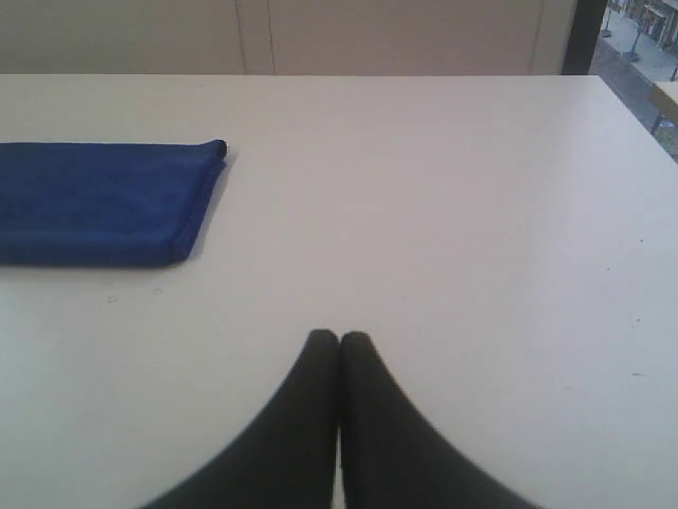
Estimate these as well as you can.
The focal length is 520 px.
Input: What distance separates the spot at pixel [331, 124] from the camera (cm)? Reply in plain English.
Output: The camera sees the spot at pixel [331, 124] at a depth of 58 cm.
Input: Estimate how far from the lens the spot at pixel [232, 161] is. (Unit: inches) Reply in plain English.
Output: Along the camera's viewing axis, the spot at pixel [232, 161] is 20 in out.
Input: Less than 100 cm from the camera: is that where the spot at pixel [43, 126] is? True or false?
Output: true
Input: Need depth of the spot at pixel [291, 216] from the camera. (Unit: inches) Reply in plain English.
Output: The range from the camera to the spot at pixel [291, 216] is 17 in.
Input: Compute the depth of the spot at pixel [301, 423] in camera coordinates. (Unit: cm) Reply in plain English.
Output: The spot at pixel [301, 423] is at a depth of 8 cm.
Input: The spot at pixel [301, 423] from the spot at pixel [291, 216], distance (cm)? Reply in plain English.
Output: The spot at pixel [301, 423] and the spot at pixel [291, 216] sit about 36 cm from each other.
